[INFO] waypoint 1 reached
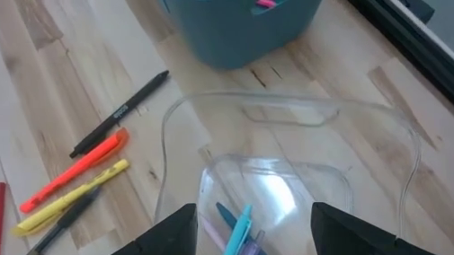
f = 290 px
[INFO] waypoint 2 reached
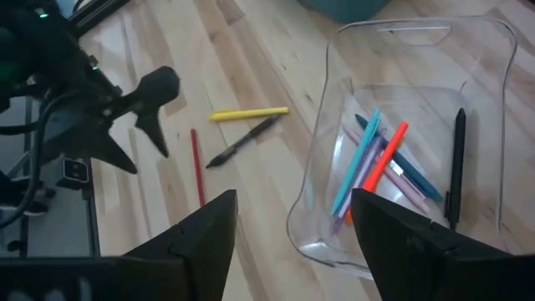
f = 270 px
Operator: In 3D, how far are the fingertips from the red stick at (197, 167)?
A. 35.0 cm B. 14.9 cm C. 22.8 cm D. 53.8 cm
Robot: A. 35.0 cm
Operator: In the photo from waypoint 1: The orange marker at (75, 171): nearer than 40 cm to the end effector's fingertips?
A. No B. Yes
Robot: B. Yes
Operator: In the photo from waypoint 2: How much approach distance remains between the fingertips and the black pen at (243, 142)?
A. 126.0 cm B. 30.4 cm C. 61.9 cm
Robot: B. 30.4 cm
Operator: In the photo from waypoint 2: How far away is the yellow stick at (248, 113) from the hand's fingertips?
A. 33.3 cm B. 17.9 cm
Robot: A. 33.3 cm
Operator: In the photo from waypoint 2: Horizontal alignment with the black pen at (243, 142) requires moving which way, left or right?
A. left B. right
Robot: A. left
